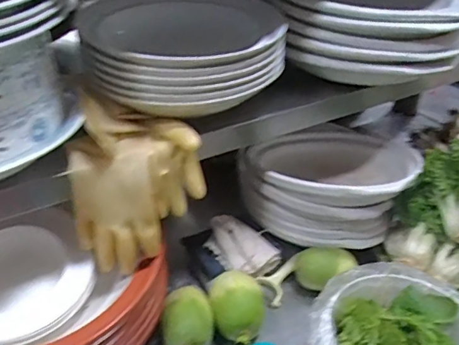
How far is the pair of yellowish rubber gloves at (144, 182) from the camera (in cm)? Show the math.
Edges: (104, 98), (104, 272)
Actual span ≈ 23.7 cm
Apparent span = 272 - 98 = 174 px
Focal length ≈ 480 px
Depth = focal length * actual span / apparent span = 480 * 23.7 / 174 = 65.4 cm
